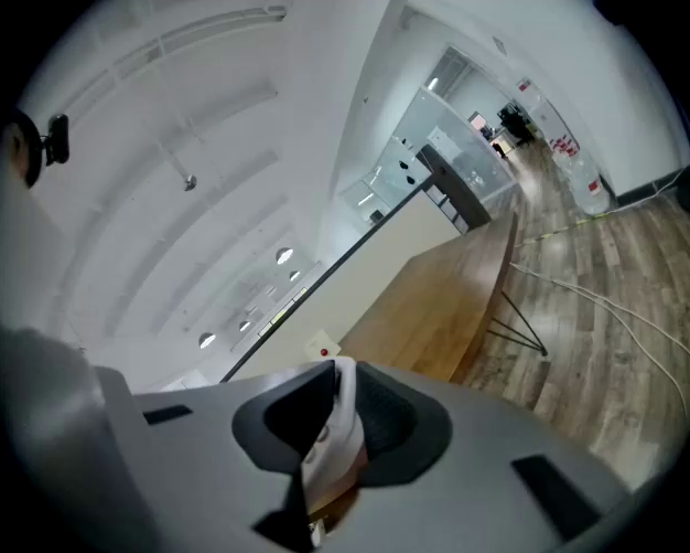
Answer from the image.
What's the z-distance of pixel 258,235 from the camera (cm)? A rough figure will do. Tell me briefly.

Pixel 258,235 lies at roughly 411 centimeters from the camera.

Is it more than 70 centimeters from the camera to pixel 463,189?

Yes

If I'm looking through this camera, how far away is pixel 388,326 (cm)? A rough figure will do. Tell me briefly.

Pixel 388,326 lies at roughly 53 centimeters from the camera.

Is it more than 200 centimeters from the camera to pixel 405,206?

No

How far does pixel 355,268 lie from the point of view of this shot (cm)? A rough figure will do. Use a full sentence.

The distance from the camera to pixel 355,268 comes out to 85 centimeters.

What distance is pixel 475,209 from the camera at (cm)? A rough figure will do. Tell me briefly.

Pixel 475,209 appears at a camera distance of 136 centimeters.

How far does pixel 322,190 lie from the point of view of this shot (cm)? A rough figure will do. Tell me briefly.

Looking through the camera, pixel 322,190 is about 313 centimeters away.

